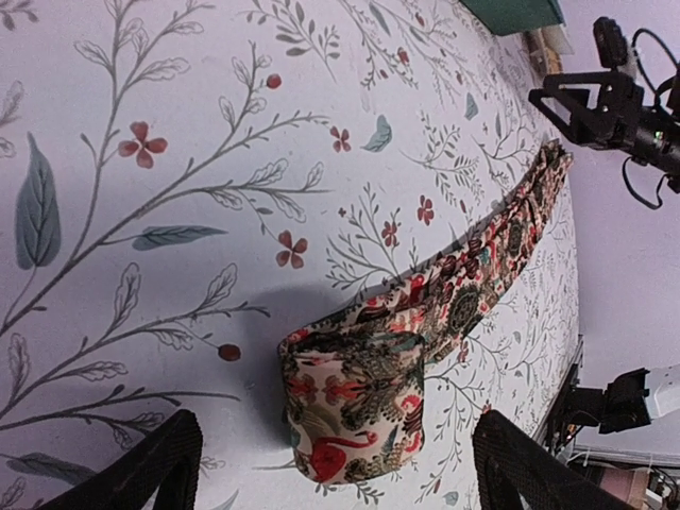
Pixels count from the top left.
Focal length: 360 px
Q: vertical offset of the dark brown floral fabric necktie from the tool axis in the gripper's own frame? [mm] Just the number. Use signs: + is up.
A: 14
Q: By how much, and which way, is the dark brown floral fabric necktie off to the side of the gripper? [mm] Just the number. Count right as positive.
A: 4
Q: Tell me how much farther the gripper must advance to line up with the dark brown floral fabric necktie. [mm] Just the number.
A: 13
